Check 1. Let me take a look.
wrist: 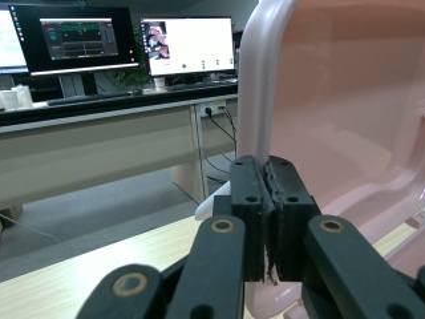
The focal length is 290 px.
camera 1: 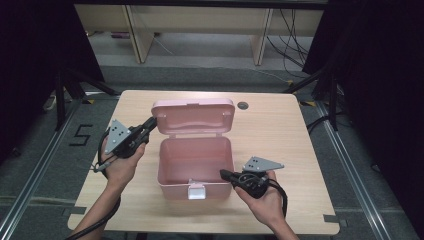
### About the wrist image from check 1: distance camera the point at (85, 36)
5 ft

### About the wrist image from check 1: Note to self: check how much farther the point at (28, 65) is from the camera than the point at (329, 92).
5 ft

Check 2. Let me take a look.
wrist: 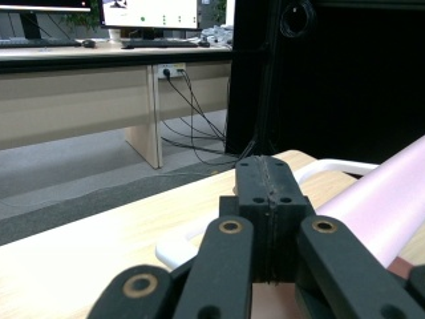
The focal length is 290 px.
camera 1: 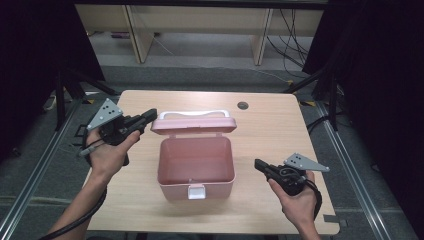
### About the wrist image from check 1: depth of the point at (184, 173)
6 ft

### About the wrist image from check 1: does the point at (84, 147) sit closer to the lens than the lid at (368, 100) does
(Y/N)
N

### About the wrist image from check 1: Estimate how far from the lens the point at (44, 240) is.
5 ft

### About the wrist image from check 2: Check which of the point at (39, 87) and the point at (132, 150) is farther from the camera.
the point at (132, 150)

